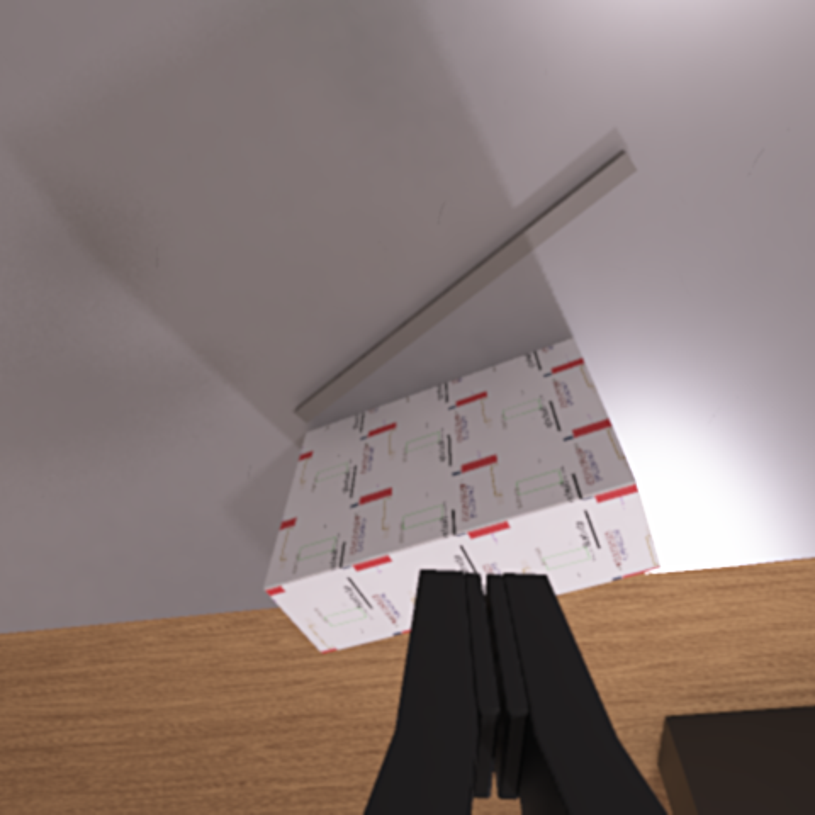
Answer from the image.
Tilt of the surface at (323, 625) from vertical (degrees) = 90°
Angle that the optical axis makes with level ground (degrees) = 55°
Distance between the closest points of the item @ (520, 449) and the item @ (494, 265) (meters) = 0.011 metres
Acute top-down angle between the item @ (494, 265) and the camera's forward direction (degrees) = 46°
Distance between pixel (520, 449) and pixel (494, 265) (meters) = 0.104 metres
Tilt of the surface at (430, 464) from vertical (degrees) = 0°
